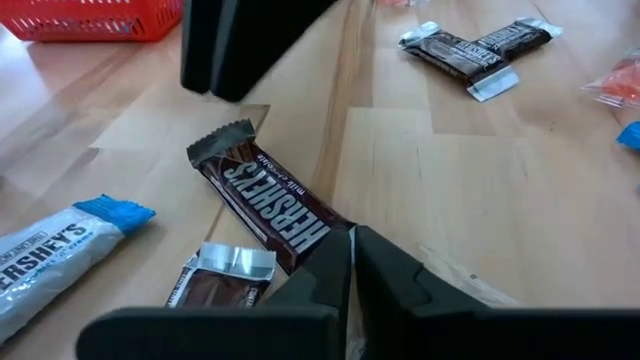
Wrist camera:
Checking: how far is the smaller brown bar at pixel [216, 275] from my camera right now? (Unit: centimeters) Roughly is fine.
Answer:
Around 10 cm.
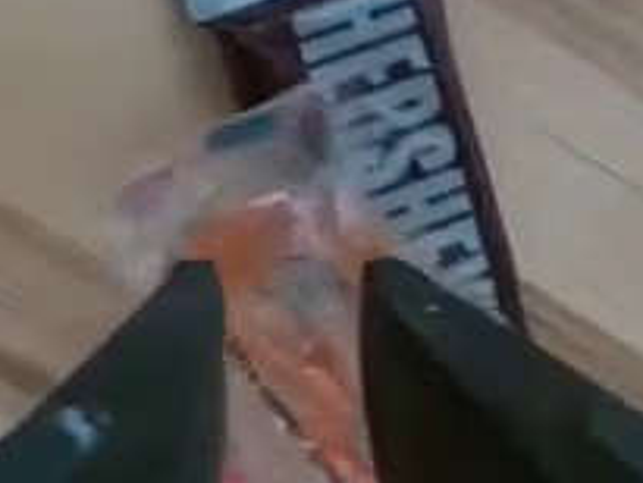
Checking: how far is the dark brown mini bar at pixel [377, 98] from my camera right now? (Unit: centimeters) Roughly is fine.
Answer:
Around 12 cm.
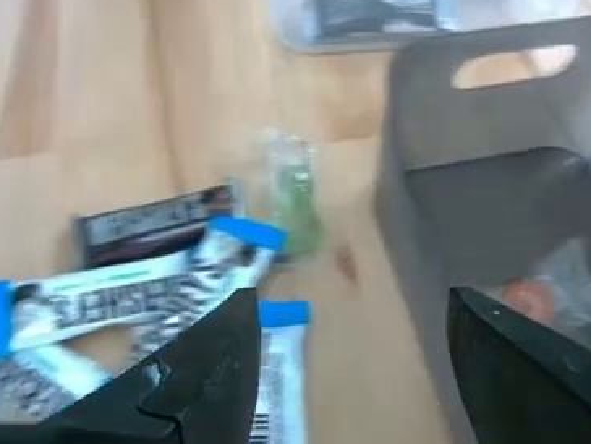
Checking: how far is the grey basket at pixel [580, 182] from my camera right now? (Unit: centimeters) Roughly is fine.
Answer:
Around 26 cm.
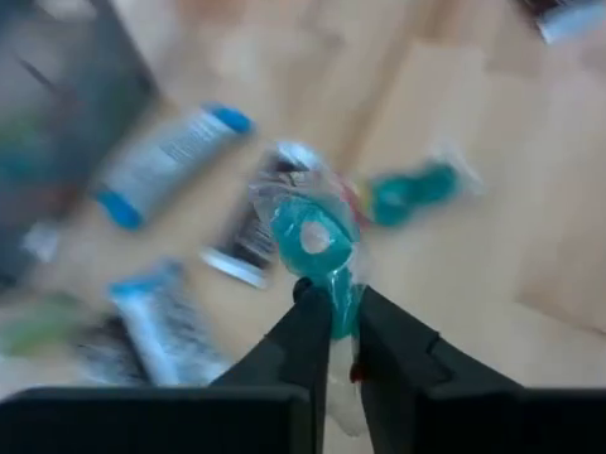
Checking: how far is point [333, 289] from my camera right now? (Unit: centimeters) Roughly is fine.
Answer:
Around 10 cm.
